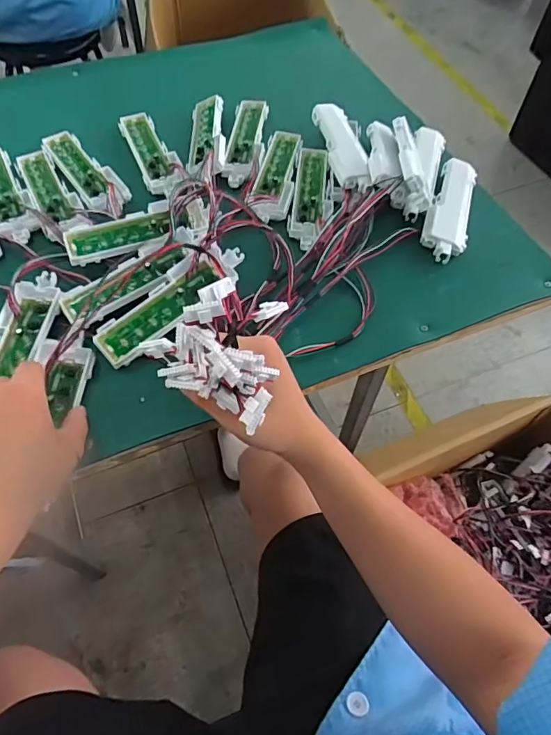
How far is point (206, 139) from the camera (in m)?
0.58
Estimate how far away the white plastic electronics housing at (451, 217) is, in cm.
53.5
